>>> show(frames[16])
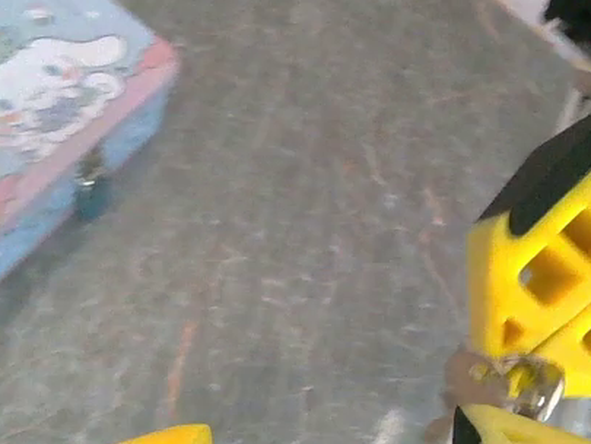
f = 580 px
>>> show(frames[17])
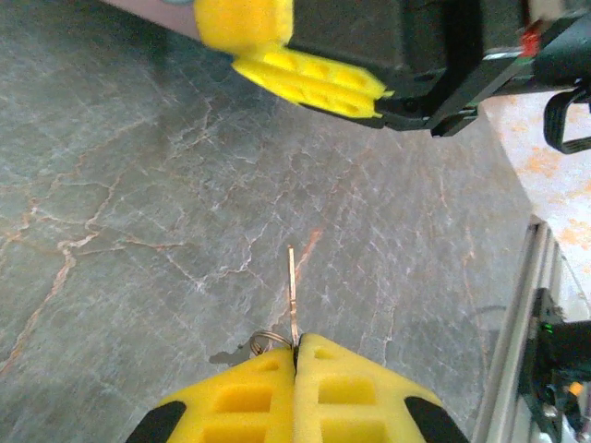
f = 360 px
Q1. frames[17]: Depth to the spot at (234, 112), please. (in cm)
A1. About 20.7 cm from the camera.

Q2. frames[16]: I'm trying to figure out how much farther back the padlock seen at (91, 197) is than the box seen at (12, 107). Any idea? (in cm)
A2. 4.8 cm.

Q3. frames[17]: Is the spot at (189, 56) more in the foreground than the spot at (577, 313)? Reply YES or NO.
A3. YES

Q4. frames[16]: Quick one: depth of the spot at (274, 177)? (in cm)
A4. 43.8 cm, roughly.

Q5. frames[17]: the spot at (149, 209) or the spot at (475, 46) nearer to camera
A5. The spot at (475, 46), I think.

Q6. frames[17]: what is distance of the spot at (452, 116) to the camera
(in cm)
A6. Roughly 15.1 cm.

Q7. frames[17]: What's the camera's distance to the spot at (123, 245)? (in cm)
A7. Maybe 14.2 cm.

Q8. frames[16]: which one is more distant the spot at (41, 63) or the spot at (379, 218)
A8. The spot at (379, 218) is the more distant one.

